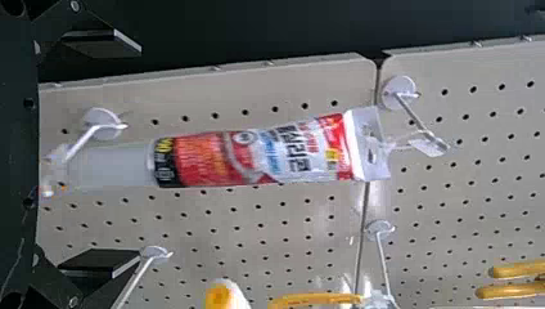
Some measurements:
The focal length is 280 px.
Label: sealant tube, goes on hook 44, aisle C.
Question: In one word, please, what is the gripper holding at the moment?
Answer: Nothing

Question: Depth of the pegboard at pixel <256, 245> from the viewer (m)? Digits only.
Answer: 0.353

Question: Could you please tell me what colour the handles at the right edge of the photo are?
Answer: The handles at the right edge are yellow.

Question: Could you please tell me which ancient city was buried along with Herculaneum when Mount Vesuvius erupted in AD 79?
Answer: The city of Pompeii was buried in that eruption.

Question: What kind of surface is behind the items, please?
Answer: A light-coloured pegboard

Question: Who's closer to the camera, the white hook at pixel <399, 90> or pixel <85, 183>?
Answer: pixel <85, 183>

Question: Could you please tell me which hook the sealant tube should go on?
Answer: Hook 44

